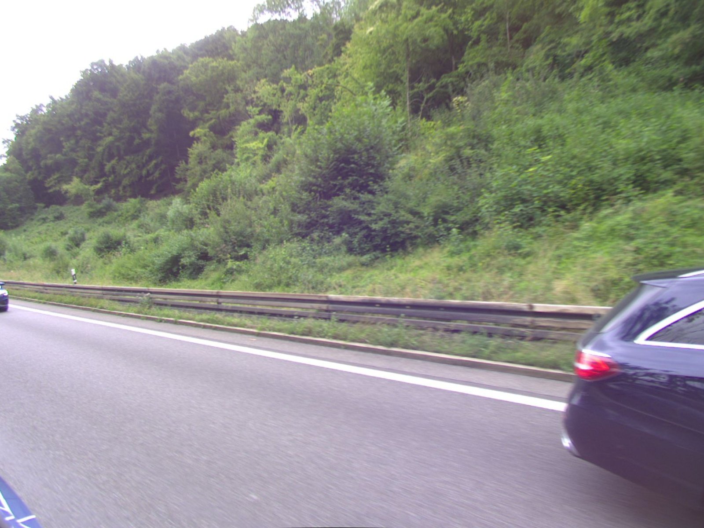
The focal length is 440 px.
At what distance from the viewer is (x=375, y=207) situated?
13.6 meters

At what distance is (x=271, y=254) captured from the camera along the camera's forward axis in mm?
15102

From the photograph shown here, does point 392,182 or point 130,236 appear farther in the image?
point 130,236

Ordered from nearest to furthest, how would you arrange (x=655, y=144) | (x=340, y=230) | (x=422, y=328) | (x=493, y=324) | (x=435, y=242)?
(x=493, y=324) < (x=422, y=328) < (x=655, y=144) < (x=435, y=242) < (x=340, y=230)

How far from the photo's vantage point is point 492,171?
12549 millimetres

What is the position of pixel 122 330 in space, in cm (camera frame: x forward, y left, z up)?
(1076, 570, -160)

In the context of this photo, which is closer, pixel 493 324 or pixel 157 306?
pixel 493 324

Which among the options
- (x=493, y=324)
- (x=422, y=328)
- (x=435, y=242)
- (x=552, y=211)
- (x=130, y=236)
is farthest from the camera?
(x=130, y=236)

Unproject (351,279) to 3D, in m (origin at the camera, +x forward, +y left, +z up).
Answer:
(11.98, 0.01, -0.40)

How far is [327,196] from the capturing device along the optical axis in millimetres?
15565

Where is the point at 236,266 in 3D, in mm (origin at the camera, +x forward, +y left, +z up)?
(16245, 4317, -80)

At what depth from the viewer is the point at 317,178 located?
50.4 feet

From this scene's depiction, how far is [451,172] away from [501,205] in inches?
163

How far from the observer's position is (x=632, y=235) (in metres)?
8.01

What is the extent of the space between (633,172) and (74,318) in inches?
623

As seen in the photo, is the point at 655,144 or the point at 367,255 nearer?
the point at 655,144

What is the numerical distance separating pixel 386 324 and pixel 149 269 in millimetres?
17073

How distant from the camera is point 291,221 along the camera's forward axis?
1640 cm

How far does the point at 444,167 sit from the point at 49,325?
12.0 m

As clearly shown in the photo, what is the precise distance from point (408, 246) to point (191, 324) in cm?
632

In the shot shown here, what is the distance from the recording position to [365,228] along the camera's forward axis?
14378 mm

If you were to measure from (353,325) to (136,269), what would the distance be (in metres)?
18.6

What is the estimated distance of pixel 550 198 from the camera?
10.4 meters
